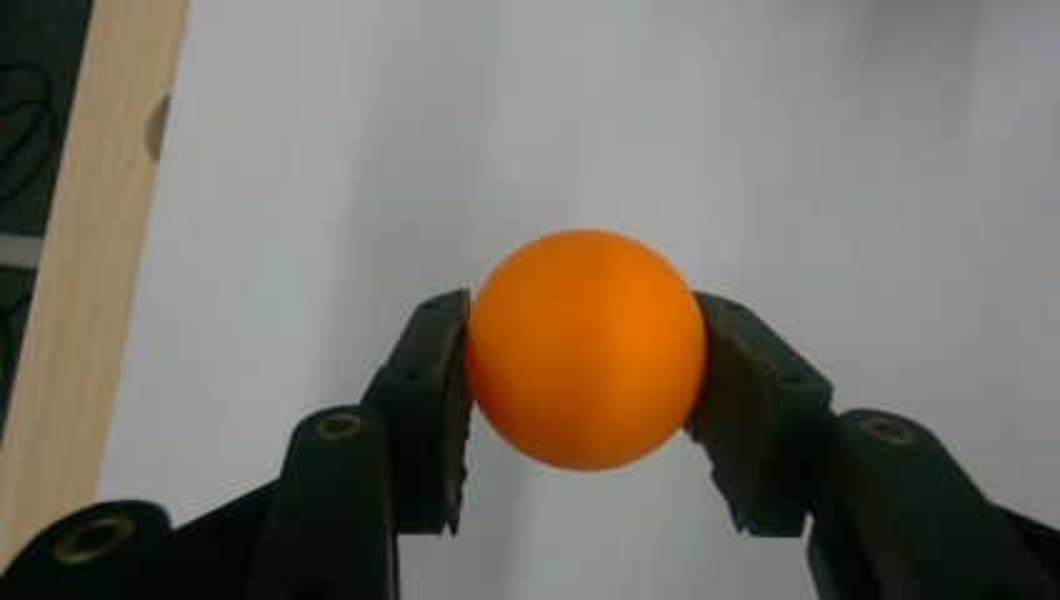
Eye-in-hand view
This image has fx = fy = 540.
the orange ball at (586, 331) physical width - 3.5cm
